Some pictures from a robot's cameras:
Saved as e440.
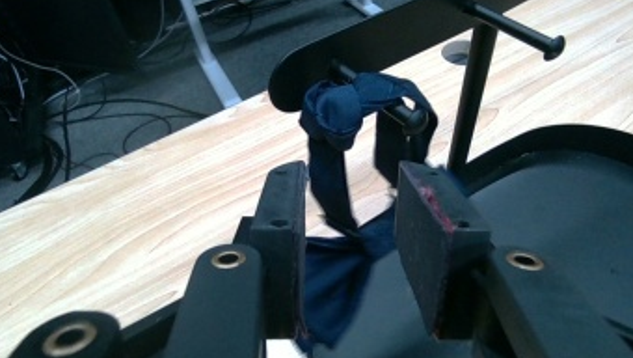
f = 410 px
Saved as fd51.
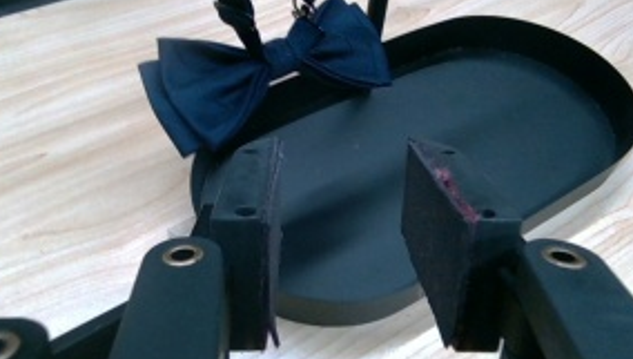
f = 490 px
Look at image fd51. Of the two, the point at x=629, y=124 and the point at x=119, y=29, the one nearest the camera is the point at x=629, y=124.
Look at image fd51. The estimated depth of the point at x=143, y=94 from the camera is 337 mm.
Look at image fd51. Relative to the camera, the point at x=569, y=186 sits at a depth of 304 mm.
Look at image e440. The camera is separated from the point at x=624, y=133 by 304 mm.
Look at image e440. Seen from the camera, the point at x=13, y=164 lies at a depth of 1285 mm.
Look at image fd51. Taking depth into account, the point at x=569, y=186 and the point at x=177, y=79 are 242 mm apart.
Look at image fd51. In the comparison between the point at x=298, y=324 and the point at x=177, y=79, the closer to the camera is the point at x=177, y=79.
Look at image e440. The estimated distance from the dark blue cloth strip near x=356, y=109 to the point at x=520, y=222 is 234 mm.
